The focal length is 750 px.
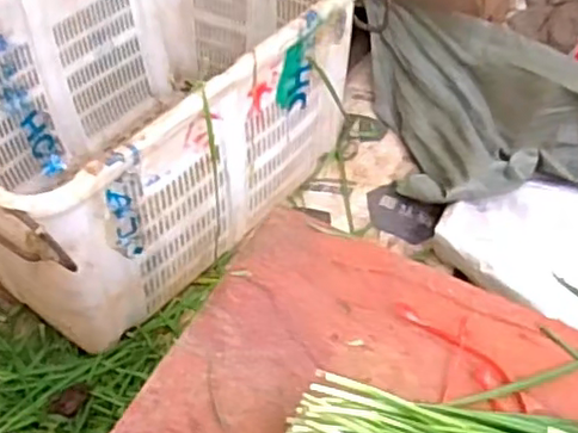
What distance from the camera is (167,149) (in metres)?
0.922

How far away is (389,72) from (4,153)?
0.722 metres

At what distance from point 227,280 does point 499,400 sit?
0.830 ft

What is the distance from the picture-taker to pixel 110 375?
39.69 inches

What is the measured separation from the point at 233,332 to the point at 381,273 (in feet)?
0.522

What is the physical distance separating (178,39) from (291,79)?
47.9 cm

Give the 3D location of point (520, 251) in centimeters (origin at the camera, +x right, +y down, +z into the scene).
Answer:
(34.8, 5.4, 118.9)

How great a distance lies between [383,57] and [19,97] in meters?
0.682

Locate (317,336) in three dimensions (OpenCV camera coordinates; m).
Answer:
(0.024, 0.106, 0.662)

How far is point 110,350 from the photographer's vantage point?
1.048m

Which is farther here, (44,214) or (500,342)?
(44,214)

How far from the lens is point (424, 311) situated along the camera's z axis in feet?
2.274

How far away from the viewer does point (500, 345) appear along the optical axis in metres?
0.682

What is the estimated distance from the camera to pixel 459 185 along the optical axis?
46.37 inches

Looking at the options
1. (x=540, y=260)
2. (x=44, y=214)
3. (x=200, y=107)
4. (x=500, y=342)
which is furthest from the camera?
(x=540, y=260)

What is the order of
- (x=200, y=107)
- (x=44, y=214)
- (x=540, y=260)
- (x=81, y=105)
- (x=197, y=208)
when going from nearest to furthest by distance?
(x=44, y=214) → (x=200, y=107) → (x=197, y=208) → (x=540, y=260) → (x=81, y=105)

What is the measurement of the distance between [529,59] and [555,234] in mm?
299

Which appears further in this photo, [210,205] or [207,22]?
[207,22]

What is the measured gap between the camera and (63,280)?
90.8 cm

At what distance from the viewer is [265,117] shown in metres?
1.091

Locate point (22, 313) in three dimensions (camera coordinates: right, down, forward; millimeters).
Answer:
(-424, 154, 1143)

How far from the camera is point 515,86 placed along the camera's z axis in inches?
53.37
